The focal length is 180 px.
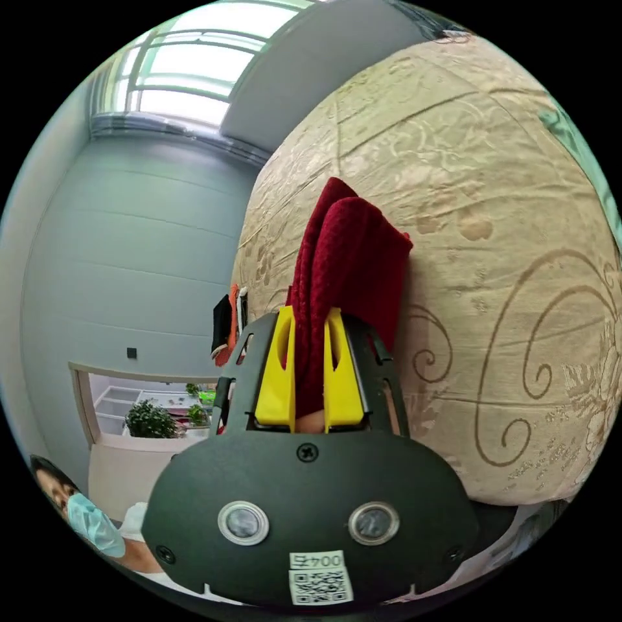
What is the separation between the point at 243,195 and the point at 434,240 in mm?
2290

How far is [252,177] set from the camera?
1.84 meters

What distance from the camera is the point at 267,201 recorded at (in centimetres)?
92.8

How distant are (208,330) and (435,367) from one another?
186.0cm

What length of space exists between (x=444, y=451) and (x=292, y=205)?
0.88 meters

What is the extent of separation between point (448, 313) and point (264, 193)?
1.25 meters

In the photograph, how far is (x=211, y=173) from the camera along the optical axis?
152.8 centimetres

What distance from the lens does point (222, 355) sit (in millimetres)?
901

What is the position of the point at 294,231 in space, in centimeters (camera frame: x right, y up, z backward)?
(-6.6, 31.3, -62.5)

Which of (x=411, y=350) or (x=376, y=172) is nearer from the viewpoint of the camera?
(x=411, y=350)

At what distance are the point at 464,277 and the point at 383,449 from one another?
0.950 feet

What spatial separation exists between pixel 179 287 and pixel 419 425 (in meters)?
1.94

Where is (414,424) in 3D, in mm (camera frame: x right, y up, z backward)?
(171, -181, -241)

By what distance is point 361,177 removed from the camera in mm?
391

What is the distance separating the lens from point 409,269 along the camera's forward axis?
11.38 inches

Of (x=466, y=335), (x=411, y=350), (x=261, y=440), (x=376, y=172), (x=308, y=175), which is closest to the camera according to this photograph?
(x=261, y=440)

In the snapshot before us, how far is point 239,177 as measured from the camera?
1742 millimetres

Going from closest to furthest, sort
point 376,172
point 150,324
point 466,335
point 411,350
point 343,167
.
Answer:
1. point 466,335
2. point 411,350
3. point 376,172
4. point 343,167
5. point 150,324

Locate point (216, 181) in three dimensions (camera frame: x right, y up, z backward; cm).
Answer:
(-111.6, 155.9, -158.0)

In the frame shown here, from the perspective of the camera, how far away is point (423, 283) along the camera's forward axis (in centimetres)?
26.8

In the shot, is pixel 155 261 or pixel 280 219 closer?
pixel 280 219

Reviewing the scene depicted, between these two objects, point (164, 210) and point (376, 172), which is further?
point (164, 210)

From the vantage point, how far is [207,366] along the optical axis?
1.62m
